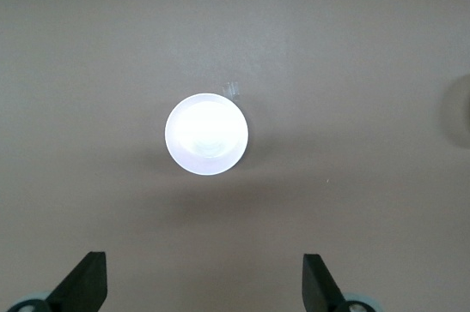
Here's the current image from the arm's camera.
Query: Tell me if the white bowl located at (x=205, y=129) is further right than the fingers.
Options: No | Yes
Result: No
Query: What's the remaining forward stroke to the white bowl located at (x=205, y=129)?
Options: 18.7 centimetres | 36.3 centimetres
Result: 36.3 centimetres
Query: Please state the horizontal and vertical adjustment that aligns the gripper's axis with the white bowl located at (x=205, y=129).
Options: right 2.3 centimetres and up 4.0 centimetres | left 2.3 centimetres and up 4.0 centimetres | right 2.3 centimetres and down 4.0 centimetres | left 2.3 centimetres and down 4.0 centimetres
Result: left 2.3 centimetres and up 4.0 centimetres
